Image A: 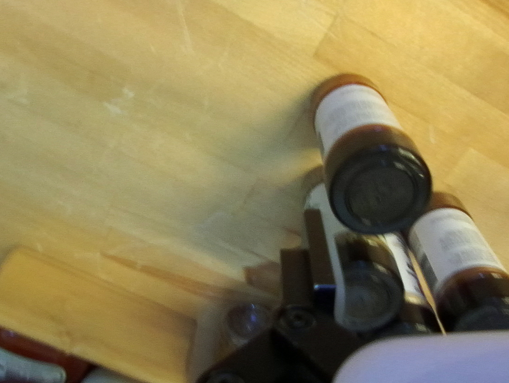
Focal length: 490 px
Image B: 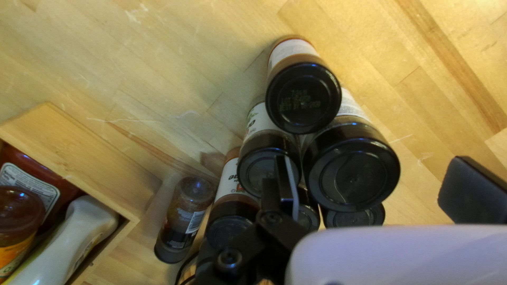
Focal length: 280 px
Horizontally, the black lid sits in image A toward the right.
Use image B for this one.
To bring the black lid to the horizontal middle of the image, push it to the left.
